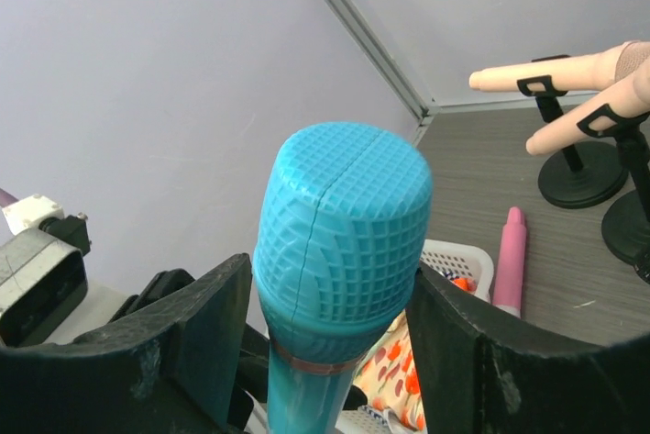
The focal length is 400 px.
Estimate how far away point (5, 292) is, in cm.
14.3
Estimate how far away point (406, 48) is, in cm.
81.2
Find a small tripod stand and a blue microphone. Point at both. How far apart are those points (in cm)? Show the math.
Small tripod stand: pixel (582, 176), depth: about 54.2 cm
Blue microphone: pixel (345, 217), depth: about 7.9 cm
Difference in the image plane: about 34.6 cm
Depth difference = 54.2 - 7.9 = 46.3 cm
Distance = sqrt(difference in the image plane^2 + depth difference^2) = sqrt(34.6^2 + 46.3^2) = 57.8 cm
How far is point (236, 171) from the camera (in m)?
0.72
